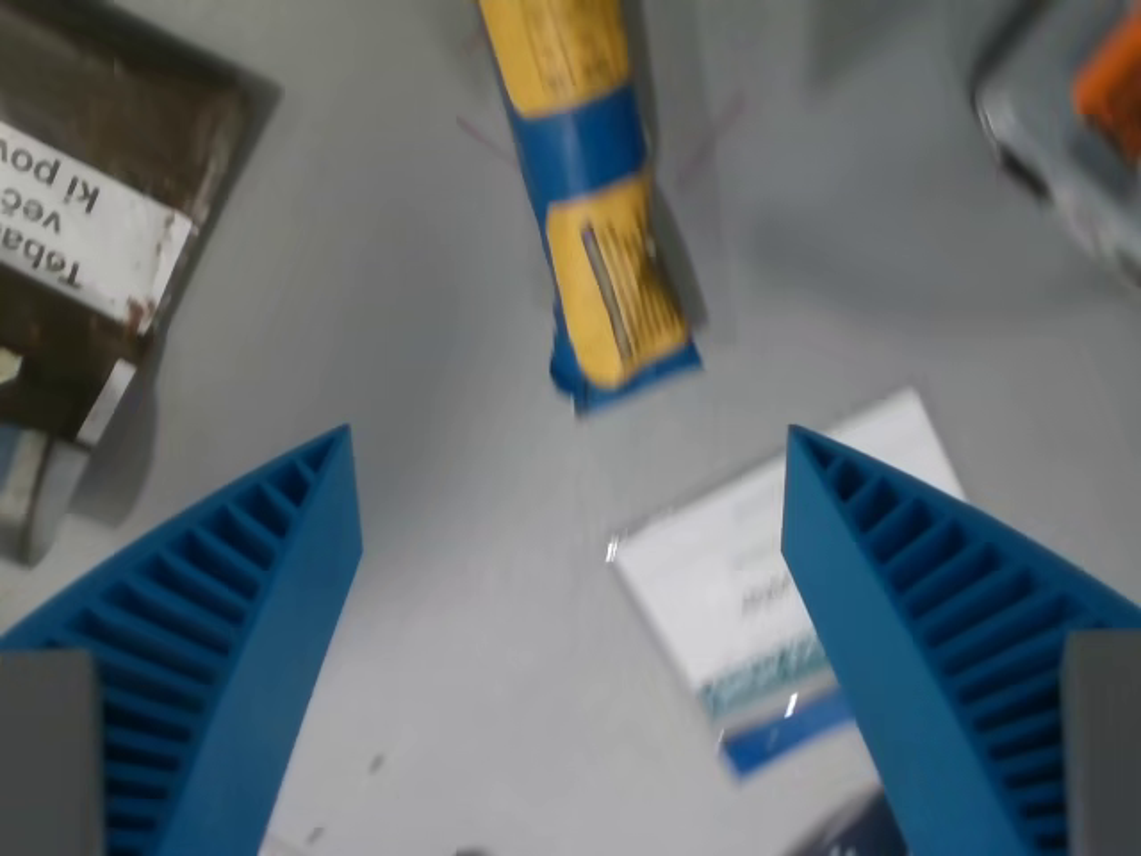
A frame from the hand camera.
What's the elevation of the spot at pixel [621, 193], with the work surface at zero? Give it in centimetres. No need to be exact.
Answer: Around 3 centimetres
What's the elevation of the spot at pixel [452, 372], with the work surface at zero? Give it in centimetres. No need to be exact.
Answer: Around 0 centimetres
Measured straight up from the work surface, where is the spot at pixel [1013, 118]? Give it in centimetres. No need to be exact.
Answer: Around 2 centimetres
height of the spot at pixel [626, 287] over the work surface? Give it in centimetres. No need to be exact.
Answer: Around 3 centimetres
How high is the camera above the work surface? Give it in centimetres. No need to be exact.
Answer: Around 30 centimetres
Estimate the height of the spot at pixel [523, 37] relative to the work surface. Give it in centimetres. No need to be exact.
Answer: Around 3 centimetres
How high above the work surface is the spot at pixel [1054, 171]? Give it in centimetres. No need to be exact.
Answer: Around 2 centimetres
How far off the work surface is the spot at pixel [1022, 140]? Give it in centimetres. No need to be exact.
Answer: Around 2 centimetres
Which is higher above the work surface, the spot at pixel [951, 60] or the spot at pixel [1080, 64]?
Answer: The spot at pixel [1080, 64]
